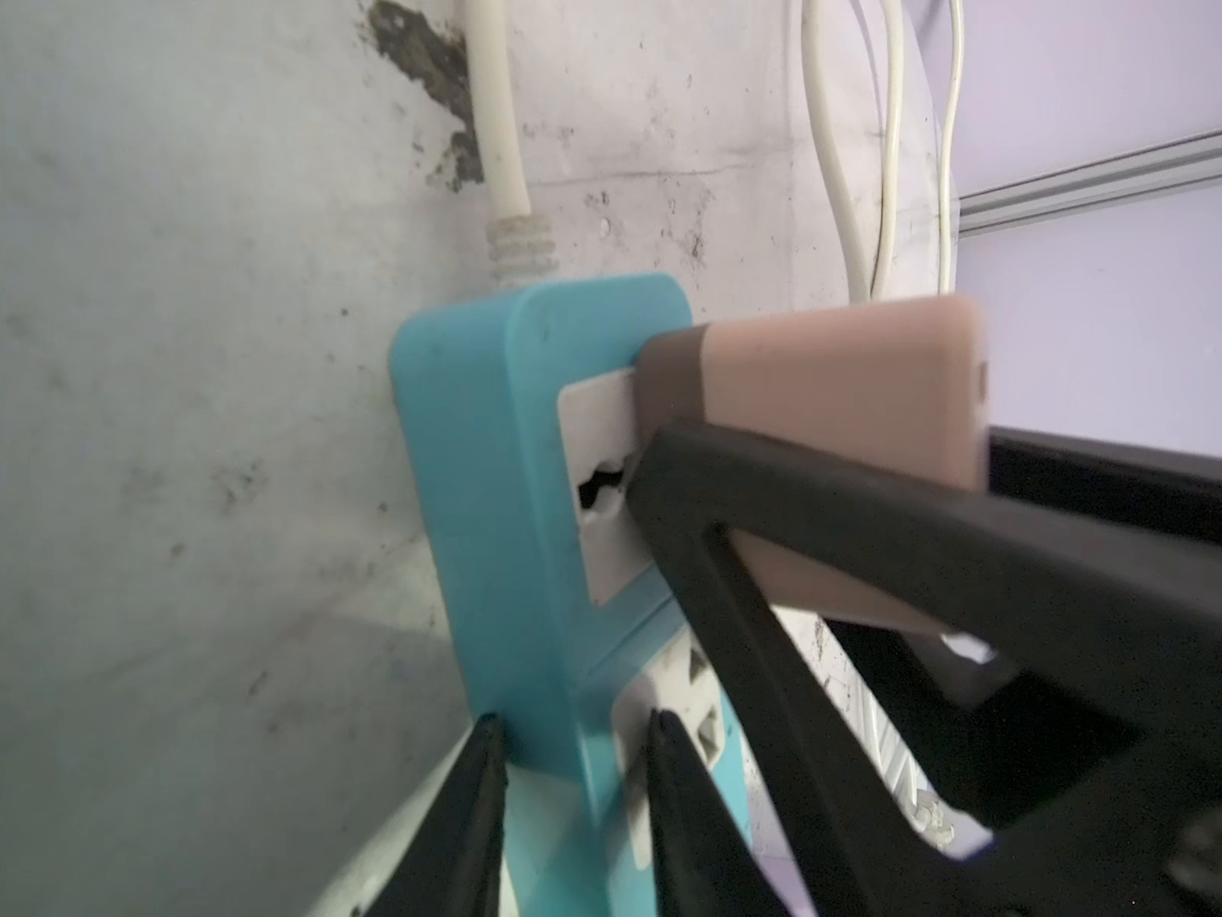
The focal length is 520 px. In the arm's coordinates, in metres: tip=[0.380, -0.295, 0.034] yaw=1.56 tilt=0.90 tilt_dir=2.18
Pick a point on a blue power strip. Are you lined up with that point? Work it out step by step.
Blue power strip: pixel (483, 361)
Where the gripper would land if lowered straight down: (575, 749)
Gap right in the picture ≈ -0.025 m
Gap up in the picture ≈ 0.062 m
Picture right, in the arm's axes = (cos(yaw), sin(yaw)) = (cos(1.56), sin(1.56)) = (0.011, 1.000)
Picture up, in the arm's axes = (-sin(yaw), cos(yaw)) = (-1.000, 0.011)
Move = gap right * picture right + gap up * picture up = -0.025 * (0.011, 1.000) + 0.062 * (-1.000, 0.011) = (-0.062, -0.024) m
Goal = tip + move = (0.380, -0.295) + (-0.062, -0.024) = (0.318, -0.319) m
Distance to move = sqrt((-0.062)^2 + (-0.024)^2) = 0.066 m
Lined up (within 0.02 m)? 0.066 >= 0.02, so no
